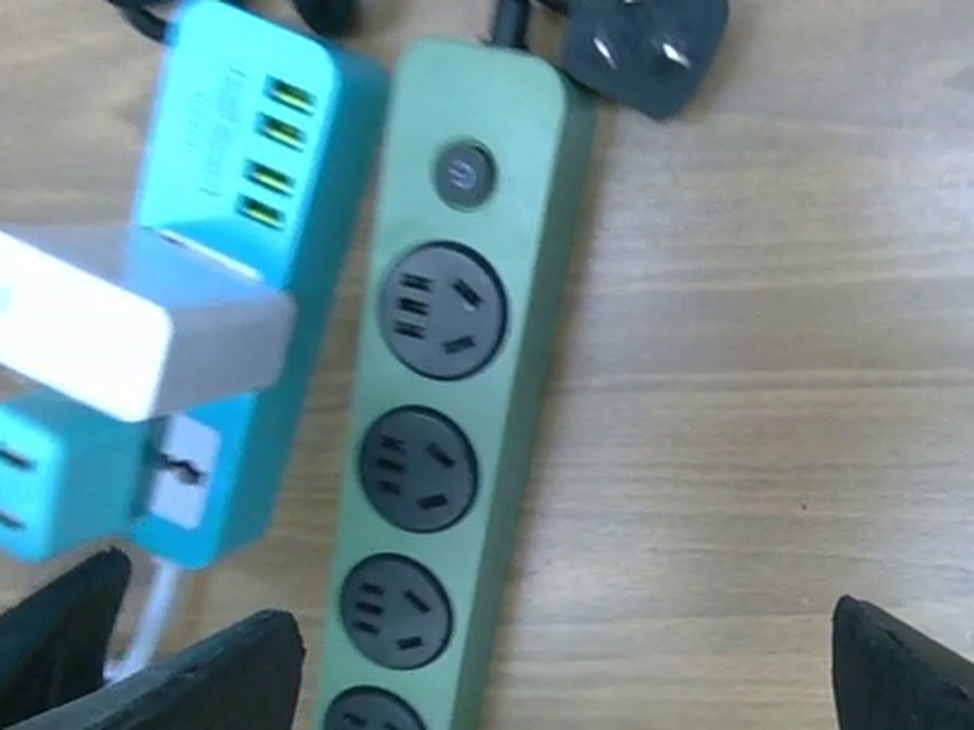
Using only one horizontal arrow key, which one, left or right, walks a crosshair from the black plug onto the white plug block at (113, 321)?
left
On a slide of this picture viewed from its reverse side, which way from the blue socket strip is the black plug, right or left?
left
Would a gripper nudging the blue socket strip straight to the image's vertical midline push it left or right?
right
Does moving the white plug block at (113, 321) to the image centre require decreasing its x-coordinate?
no
